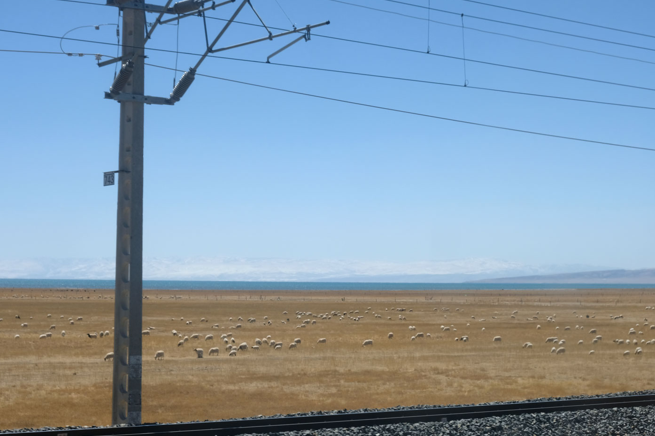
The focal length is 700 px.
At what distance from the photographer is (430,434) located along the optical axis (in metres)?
12.7

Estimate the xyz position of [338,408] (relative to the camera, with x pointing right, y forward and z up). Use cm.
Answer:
(36, 2316, -629)

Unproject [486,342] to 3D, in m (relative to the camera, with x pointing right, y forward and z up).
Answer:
(11.14, 48.83, -8.72)

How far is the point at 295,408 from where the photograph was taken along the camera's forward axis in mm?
23367

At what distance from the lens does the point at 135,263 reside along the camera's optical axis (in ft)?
45.7

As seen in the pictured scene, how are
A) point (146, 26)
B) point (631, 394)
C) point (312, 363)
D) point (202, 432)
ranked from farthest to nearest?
point (312, 363) > point (631, 394) > point (146, 26) > point (202, 432)

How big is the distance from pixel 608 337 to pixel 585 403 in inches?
1574

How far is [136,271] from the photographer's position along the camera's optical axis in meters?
13.9

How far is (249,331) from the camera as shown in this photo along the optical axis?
56.7m

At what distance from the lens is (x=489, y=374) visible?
3194 cm

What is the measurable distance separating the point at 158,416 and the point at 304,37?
13.4 m

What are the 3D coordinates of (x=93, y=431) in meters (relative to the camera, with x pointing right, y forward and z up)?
(-4.13, 12.46, -3.78)

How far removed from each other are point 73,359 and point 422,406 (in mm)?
25153

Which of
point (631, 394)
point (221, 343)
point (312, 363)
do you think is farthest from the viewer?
point (221, 343)

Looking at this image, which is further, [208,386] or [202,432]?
[208,386]

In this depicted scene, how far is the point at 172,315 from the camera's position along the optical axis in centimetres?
7942

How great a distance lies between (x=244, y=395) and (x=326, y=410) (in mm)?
5252

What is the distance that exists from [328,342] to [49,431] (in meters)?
35.7

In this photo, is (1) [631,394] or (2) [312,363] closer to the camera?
(1) [631,394]

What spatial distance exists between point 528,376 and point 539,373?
1.56 m

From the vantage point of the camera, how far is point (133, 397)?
544 inches

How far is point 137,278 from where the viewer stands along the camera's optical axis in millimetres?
13861

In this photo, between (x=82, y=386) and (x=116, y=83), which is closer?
(x=116, y=83)
